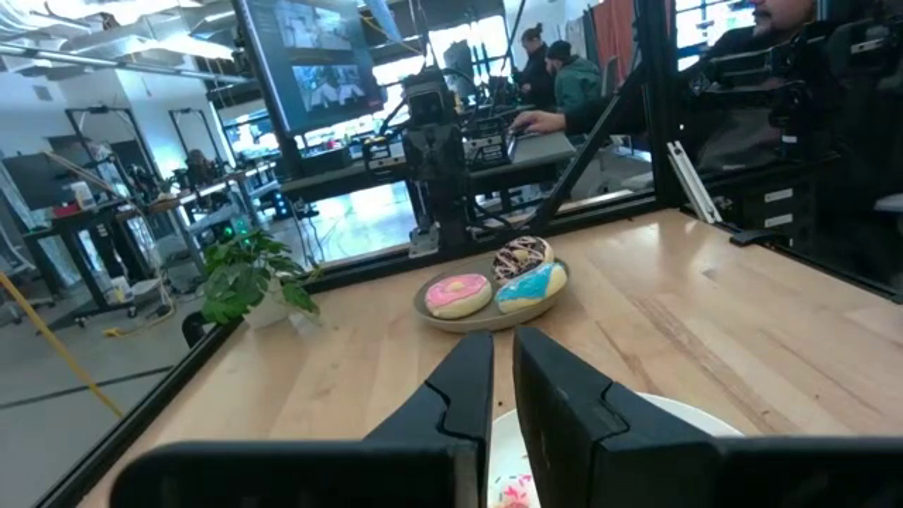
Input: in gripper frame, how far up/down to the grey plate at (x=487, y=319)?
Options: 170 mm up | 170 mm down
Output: 170 mm down
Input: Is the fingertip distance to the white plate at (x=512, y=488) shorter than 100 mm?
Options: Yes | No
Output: No
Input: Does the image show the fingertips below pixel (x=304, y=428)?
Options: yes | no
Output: no
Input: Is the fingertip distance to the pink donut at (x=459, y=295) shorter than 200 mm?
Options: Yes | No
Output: No
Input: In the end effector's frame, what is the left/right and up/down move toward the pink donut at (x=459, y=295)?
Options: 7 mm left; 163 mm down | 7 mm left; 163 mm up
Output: 7 mm left; 163 mm down
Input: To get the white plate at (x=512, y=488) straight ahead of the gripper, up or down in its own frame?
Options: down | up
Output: down
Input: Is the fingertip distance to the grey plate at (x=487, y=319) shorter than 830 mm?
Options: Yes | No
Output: Yes
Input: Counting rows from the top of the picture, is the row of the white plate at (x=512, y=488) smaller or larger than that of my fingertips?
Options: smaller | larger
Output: larger
